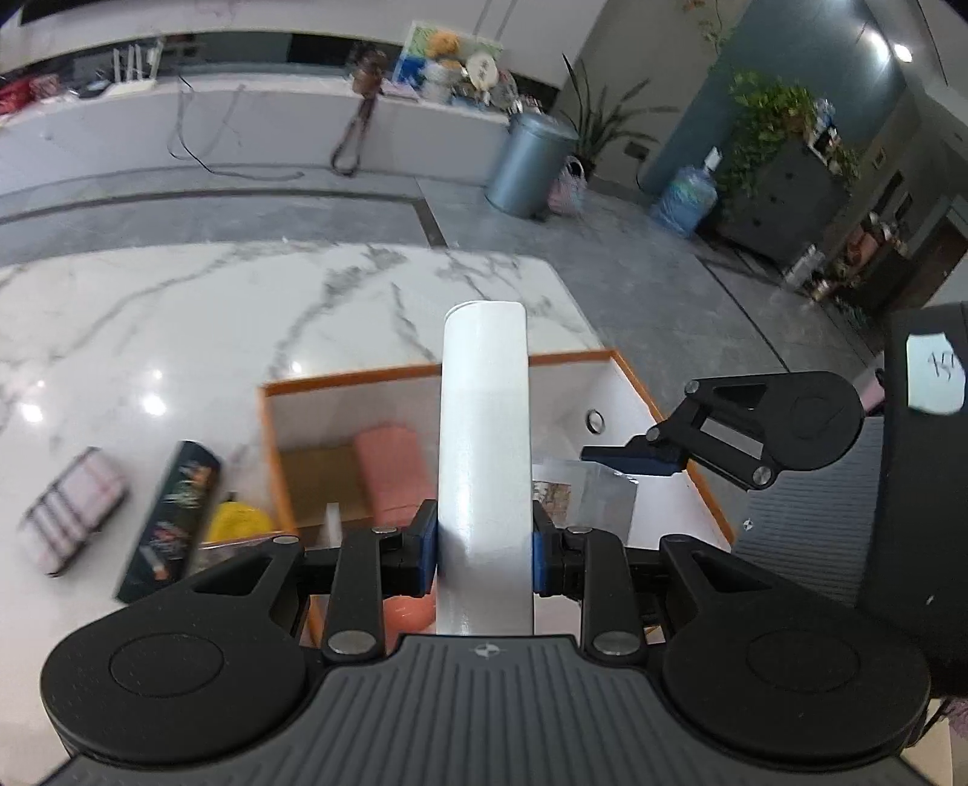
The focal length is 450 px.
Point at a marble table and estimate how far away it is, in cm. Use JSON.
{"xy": [181, 315], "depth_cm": 38.1}
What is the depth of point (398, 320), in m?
0.49
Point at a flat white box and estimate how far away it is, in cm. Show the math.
Location: (484, 436)
Opposite edges: (438, 468), (531, 468)
Size in pixels = 531 - 438 = 93 px
Physical size: about 2.8 cm
Depth = focal length * physical size / size in pixels = 450 * 2.8 / 93 = 13.5 cm
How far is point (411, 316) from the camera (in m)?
0.50
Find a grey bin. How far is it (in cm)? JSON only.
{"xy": [529, 162], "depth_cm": 151.9}
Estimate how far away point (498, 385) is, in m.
0.14
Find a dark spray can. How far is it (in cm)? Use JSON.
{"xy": [176, 519], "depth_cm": 24.6}
